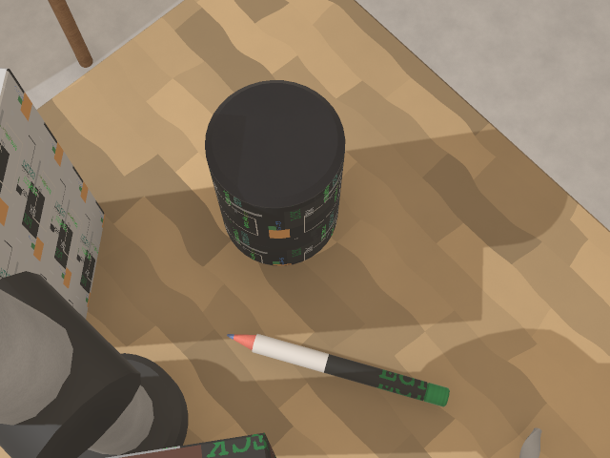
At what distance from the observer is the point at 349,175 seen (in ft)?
1.754

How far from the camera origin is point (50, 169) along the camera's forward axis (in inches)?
16.39

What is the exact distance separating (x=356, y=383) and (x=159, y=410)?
0.119m

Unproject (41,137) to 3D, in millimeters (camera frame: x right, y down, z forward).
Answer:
(-130, -45, 399)

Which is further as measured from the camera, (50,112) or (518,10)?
(518,10)

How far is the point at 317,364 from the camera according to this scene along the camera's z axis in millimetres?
482

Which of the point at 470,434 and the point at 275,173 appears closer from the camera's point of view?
the point at 275,173

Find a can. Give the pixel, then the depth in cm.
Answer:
[276, 170], 41.6 cm

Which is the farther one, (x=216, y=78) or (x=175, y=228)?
(x=216, y=78)

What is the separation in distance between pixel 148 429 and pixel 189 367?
0.192ft

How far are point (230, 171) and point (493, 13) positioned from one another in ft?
4.594

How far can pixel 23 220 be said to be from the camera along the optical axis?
38.5 cm

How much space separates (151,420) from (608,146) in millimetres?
1351

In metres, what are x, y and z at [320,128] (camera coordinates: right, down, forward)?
(0.008, -0.053, 0.424)

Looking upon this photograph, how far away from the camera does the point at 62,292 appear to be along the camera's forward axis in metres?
0.452

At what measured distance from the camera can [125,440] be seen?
1.348 ft

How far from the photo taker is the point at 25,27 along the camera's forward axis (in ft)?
5.477

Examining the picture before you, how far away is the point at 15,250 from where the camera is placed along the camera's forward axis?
0.379 meters
